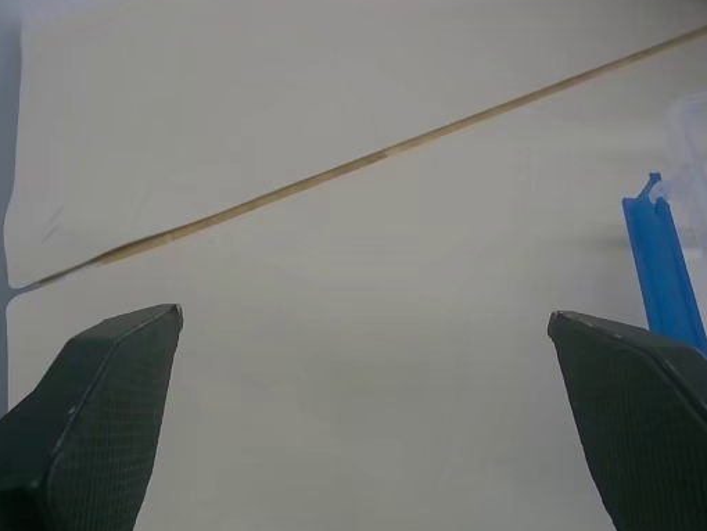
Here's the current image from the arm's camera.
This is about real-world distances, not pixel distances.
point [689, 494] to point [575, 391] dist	29 millimeters
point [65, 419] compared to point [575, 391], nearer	Point [65, 419]
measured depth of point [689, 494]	65 millimeters
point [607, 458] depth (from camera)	82 millimeters
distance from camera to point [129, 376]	74 millimeters
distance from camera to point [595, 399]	86 millimeters
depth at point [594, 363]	87 millimeters
